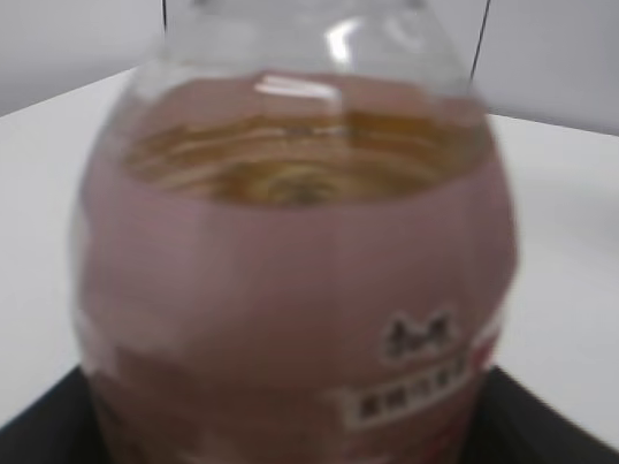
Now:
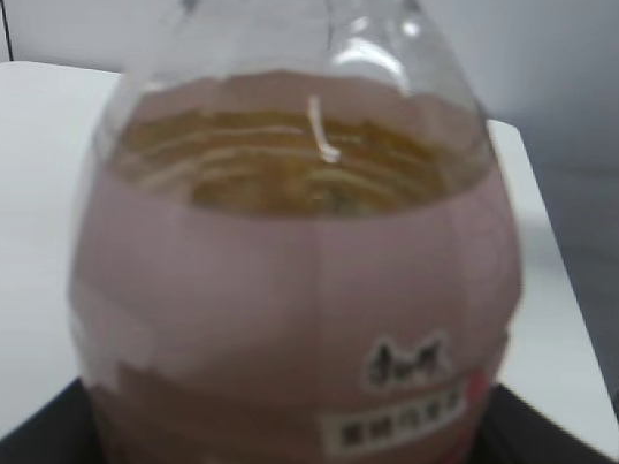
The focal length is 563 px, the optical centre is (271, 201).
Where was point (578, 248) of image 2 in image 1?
out of view
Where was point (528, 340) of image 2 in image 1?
out of view
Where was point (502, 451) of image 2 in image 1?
on the gripper
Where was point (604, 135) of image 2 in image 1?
out of view
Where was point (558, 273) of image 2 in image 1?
out of view
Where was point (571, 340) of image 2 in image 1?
out of view
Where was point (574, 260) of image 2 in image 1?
out of view
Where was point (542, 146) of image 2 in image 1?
out of view
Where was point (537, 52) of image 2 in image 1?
out of view
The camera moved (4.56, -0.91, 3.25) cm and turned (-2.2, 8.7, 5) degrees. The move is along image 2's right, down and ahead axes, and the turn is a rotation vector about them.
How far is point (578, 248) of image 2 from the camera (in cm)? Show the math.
Match in image 1: out of view, so can't triangulate
Depth by eye ~ 51.7 cm
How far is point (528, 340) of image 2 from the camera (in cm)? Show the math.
Match in image 1: out of view, so can't triangulate
Depth by eye ~ 25.7 cm
